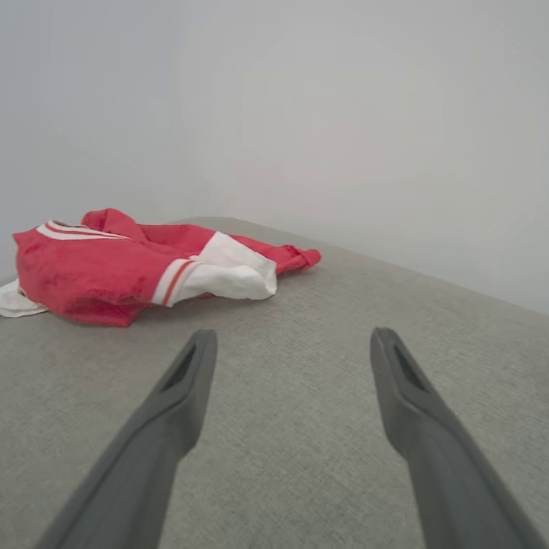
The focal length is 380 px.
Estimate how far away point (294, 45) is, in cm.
50.9
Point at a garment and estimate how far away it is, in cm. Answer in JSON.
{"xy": [117, 267], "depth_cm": 28.8}
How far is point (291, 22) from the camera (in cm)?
49.7
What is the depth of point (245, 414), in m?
0.232
